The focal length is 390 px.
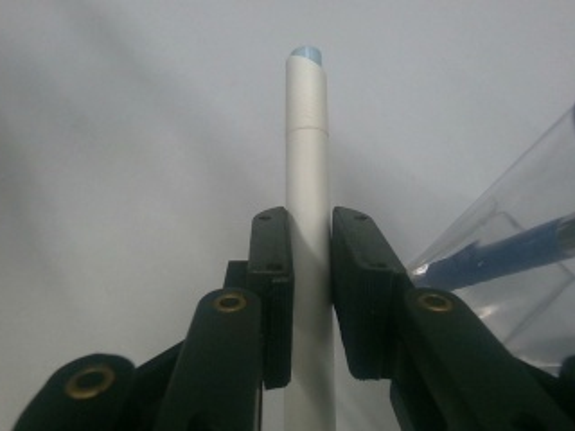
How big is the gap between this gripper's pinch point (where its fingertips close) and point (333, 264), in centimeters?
2.4

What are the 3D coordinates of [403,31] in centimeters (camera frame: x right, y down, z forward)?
(6.2, -9.8, 21.0)

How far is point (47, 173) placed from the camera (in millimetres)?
173

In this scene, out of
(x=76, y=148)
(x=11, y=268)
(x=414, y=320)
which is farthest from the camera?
(x=76, y=148)

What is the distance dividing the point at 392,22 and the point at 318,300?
0.18 meters

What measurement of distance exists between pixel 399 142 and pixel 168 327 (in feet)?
0.42

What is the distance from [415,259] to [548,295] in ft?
0.17

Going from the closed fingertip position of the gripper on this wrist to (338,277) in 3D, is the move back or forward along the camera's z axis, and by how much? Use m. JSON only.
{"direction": "back", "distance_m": 0.027}

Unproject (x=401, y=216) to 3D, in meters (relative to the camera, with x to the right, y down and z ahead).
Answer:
(0.048, 0.000, 0.168)

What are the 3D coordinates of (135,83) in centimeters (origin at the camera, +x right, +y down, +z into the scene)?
(-7.7, -6.7, 19.4)

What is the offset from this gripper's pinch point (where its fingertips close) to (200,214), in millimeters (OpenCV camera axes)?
(-41, -7, 54)

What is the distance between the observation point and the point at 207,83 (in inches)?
7.67

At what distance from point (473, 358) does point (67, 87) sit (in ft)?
0.70

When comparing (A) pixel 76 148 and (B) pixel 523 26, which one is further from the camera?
(B) pixel 523 26

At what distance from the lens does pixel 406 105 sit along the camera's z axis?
0.19 m

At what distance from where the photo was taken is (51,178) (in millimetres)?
172

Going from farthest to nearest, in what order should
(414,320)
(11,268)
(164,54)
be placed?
1. (164,54)
2. (11,268)
3. (414,320)

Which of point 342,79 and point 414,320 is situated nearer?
point 414,320

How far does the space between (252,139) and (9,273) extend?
4.65 inches

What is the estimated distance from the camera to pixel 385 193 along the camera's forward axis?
17.2 cm

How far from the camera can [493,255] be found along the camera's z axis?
0.12 metres

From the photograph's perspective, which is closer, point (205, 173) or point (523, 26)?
point (205, 173)

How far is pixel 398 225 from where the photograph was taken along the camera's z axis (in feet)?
0.55

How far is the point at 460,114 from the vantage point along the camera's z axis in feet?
0.62

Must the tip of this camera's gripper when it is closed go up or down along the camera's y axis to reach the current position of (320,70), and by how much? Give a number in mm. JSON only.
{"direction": "up", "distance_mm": 43}

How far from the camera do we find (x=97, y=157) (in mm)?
177

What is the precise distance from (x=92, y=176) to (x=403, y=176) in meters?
0.14
